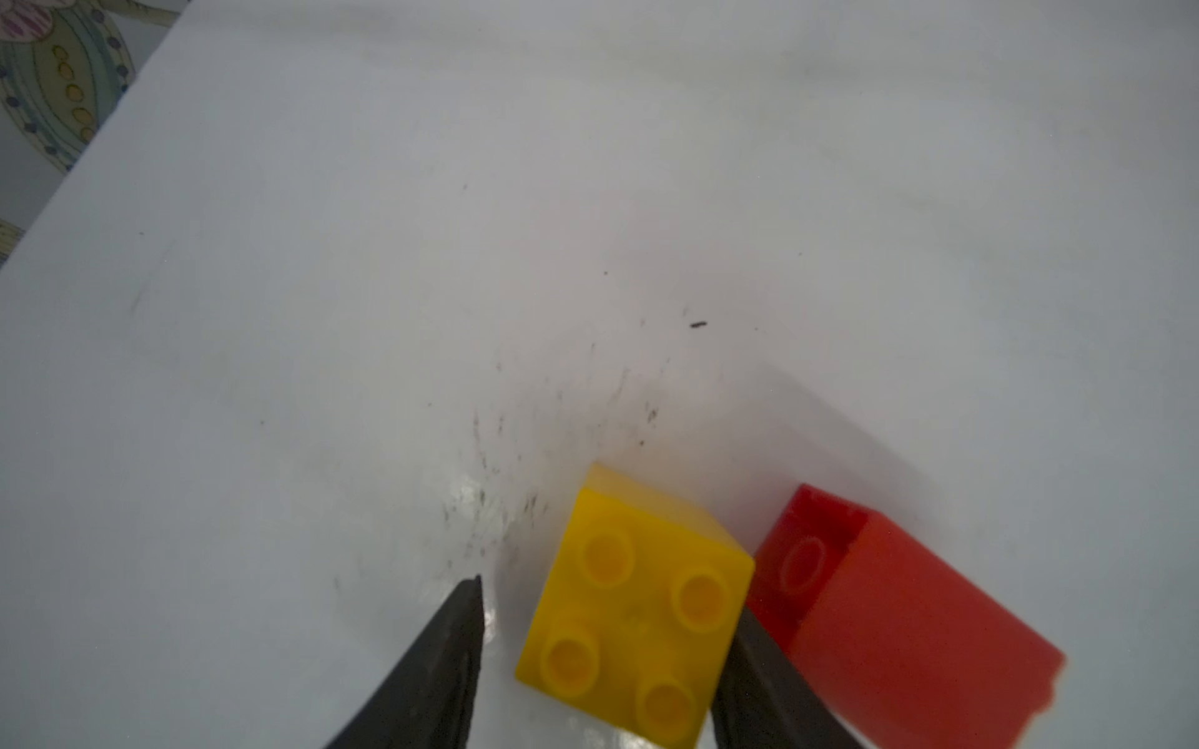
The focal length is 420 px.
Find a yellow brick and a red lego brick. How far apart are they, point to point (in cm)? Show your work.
Yellow brick: at (643, 597), depth ≈ 7.1 cm
Red lego brick: at (926, 664), depth ≈ 7.3 cm
Difference across the image ≈ 5.1 cm
Depth difference = 7.3 − 7.1 = 0.2 cm
Straight-line distance = √(difference across the image² + depth difference²) = √(5.1² + 0.2²) = 5.1 cm
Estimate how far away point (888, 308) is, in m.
0.11
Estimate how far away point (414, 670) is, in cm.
6.8
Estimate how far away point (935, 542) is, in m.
0.10
